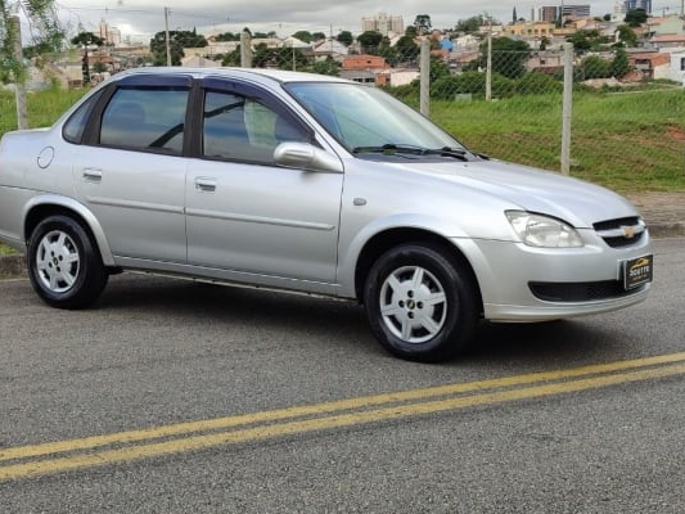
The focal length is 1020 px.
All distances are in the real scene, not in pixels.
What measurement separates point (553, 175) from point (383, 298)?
59.3 inches

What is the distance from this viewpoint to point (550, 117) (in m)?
17.6

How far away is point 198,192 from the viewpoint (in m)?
6.65

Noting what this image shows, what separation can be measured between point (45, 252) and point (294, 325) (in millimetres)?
1937

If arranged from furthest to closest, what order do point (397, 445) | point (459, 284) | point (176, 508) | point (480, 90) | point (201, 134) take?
point (480, 90) → point (201, 134) → point (459, 284) → point (397, 445) → point (176, 508)

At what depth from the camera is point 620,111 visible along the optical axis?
64.1 feet

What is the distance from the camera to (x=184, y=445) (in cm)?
448

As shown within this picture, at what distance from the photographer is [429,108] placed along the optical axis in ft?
45.5

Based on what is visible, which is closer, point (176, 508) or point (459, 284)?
point (176, 508)

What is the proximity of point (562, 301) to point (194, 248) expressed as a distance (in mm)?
2448

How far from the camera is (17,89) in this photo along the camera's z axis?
11.0 metres

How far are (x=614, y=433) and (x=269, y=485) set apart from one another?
167 cm

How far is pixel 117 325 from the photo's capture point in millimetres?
6912

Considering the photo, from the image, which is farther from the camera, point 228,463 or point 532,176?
point 532,176

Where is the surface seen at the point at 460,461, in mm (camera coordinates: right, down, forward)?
(498, 863, 4310)

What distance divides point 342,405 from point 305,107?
2231 millimetres

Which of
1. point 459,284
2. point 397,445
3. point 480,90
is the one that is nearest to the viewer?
point 397,445

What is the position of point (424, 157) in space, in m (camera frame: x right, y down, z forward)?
(0.53, -0.64, 6.56)

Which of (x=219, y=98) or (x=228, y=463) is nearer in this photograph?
(x=228, y=463)

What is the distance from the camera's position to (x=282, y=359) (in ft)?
19.7

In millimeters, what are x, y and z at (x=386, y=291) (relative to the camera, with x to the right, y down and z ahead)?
(257, 200, 6014)

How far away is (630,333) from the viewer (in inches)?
264

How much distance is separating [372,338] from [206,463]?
2457 millimetres
